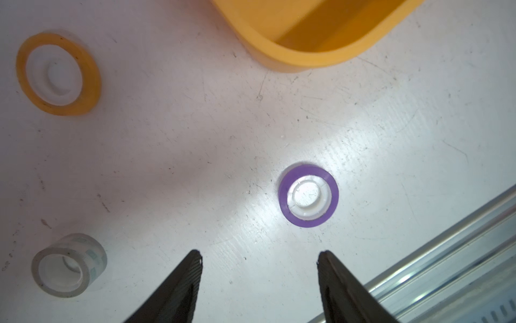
1. The roll at pixel (x=79, y=250) on the left side of the tool?
Yes.
2. At what distance from the camera does the roll at pixel (x=79, y=250) appear? Roughly is fine.
It's 6 inches away.
